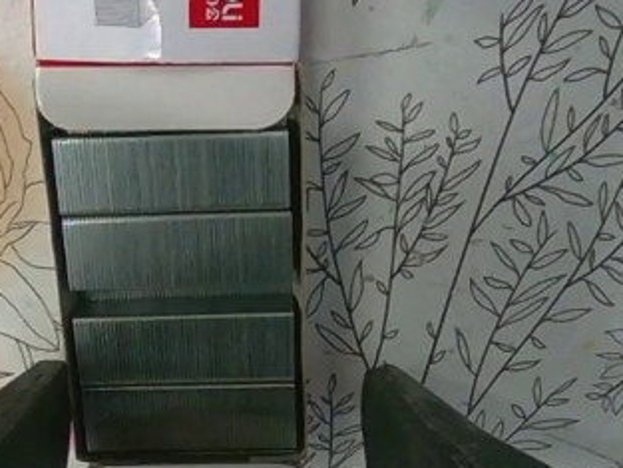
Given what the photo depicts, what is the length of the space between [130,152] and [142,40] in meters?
0.02

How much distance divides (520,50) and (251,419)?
73 millimetres

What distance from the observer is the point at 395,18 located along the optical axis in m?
0.14

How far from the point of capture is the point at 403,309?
0.489ft

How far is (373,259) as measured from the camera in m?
0.15

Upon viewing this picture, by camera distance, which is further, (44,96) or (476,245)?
(476,245)

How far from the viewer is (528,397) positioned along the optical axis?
0.15m

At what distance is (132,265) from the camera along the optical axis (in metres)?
0.14

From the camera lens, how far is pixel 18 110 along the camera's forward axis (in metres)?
0.14

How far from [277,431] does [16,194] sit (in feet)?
0.19

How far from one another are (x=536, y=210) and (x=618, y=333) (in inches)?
1.07

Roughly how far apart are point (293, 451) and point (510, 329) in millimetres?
43

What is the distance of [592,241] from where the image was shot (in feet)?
0.48

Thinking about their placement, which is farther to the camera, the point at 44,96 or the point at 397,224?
the point at 397,224

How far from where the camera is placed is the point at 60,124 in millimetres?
125

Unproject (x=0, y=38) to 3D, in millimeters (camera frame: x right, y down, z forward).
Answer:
(-49, -31, 132)

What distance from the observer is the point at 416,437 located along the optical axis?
10.8 centimetres

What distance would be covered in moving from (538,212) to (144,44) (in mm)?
69

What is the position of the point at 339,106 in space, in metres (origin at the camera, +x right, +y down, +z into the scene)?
(0.004, -0.020, 0.139)

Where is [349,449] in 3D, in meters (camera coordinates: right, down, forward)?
(0.007, 0.039, 0.156)

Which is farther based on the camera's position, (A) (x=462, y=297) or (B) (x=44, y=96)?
(A) (x=462, y=297)
